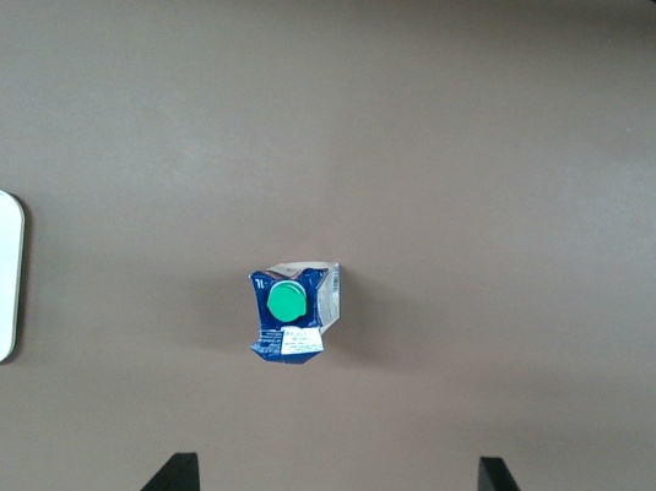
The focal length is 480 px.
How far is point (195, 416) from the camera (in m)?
0.612
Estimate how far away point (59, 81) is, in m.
0.563
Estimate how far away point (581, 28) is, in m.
0.559
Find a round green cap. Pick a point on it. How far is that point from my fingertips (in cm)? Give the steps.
Where the fingertips would meet: pixel (343, 468), depth: about 16.4 cm
Round green cap: pixel (288, 294), depth: about 39.4 cm
Ahead = object depth - fingertip depth = 39.4 - 16.4 = 23.0 cm
Right of the fingertips: about -6.0 cm
Down from the fingertips: about -6.1 cm
Distance = sqrt(ahead^2 + right^2 + down^2) = sqrt(23.0^2 + (-6.0)^2 + (-6.1)^2) = 24.5 cm
